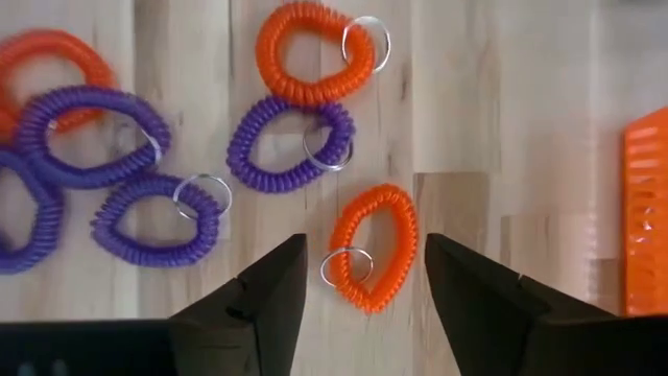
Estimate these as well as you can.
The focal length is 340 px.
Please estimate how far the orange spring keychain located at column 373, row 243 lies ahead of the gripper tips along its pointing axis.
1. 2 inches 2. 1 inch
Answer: 1
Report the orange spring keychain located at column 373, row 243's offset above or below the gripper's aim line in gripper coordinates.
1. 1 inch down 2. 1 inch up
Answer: 1
